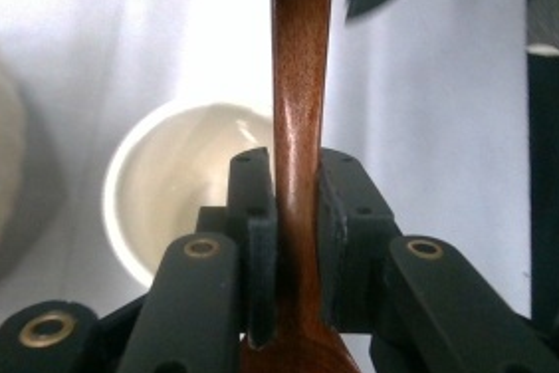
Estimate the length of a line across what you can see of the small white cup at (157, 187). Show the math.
True span ≈ 5.4 cm
Opposite edges: (109, 241), (234, 103)
Span in pixels = √((234 - 109)² + (241 - 103)²) = 186 px
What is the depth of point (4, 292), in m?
0.186
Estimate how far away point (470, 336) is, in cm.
5.6
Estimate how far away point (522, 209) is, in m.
0.190
